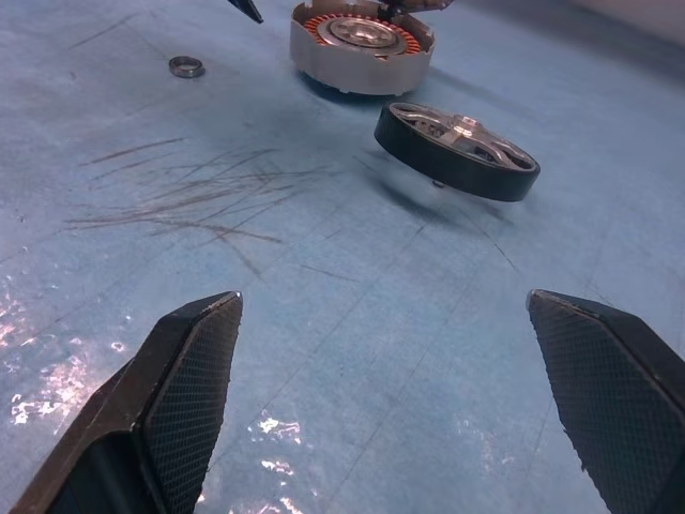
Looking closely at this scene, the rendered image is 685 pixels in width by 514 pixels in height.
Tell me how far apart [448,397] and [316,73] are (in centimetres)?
20.6

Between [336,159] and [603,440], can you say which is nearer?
[603,440]

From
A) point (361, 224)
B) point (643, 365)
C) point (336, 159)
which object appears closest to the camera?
point (643, 365)

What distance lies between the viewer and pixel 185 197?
0.189 metres

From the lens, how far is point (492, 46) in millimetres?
394

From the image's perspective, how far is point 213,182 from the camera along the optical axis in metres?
0.199

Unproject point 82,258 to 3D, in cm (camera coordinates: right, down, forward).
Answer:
(-9.8, -0.1, 15.9)

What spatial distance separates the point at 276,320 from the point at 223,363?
0.064m

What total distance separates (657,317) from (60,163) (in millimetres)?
286

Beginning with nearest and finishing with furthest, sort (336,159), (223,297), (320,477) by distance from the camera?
(223,297), (320,477), (336,159)

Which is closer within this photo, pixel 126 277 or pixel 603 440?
pixel 603 440

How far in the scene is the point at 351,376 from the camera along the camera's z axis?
14.6 cm

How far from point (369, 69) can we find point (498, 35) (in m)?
0.247

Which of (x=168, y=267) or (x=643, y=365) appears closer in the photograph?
(x=643, y=365)

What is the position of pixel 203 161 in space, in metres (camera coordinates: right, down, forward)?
(-0.067, -0.049, 0.209)

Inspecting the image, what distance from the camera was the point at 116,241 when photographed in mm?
167

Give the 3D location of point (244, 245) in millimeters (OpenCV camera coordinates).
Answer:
(-40, -6, 177)

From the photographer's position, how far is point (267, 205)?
0.195 metres

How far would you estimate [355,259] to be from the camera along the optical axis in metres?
0.183

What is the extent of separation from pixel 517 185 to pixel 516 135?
10.9 cm

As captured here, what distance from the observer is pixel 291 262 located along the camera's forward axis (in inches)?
6.90

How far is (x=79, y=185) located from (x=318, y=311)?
0.121 m

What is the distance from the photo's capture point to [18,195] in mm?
174
